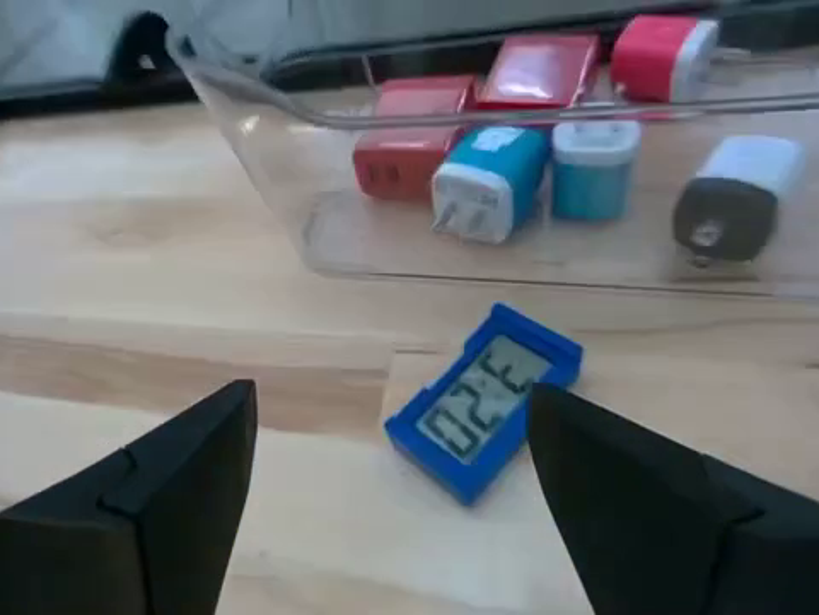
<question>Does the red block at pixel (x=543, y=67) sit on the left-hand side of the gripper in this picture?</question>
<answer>No.</answer>
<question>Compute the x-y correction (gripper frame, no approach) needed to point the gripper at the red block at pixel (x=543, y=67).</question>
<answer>Go 8.0 centimeters to the right and 7.1 centimeters up.</answer>
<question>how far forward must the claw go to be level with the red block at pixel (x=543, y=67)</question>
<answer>Estimated 17.6 centimeters.</answer>
